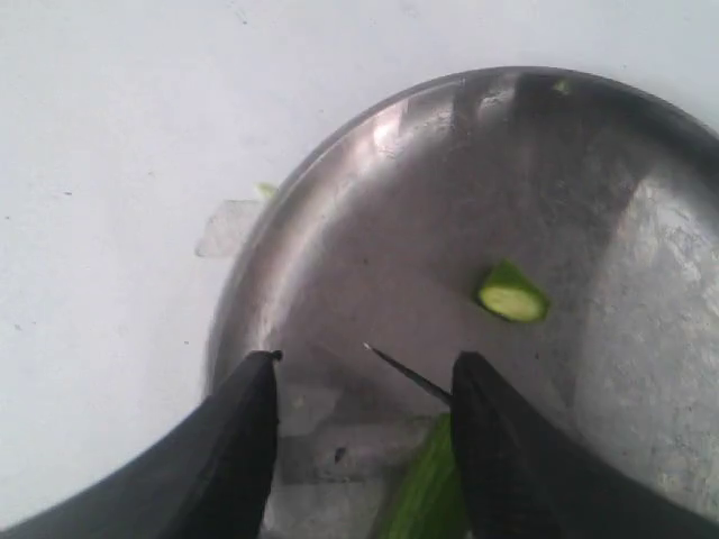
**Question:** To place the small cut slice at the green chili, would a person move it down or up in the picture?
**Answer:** Down.

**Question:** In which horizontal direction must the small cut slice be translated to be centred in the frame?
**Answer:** Left.

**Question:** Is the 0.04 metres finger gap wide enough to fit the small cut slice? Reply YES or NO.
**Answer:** YES.

